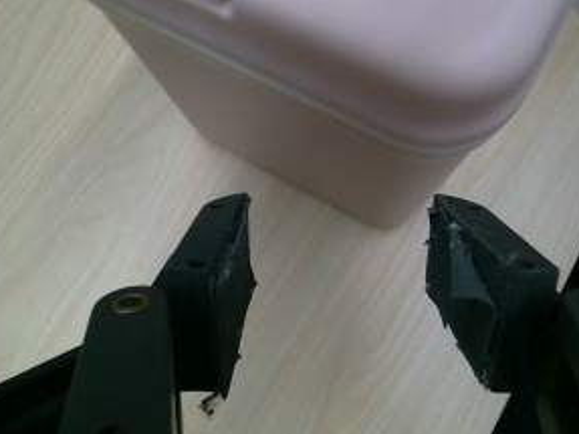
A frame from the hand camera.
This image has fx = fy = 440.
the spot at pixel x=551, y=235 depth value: 0.234 m
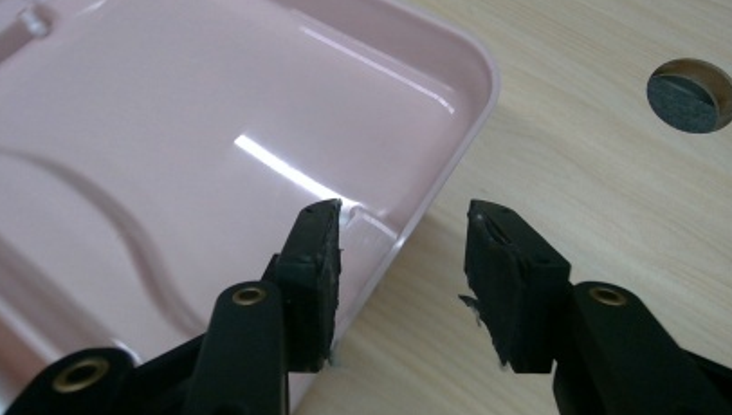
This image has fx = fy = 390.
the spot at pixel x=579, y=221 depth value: 0.217 m
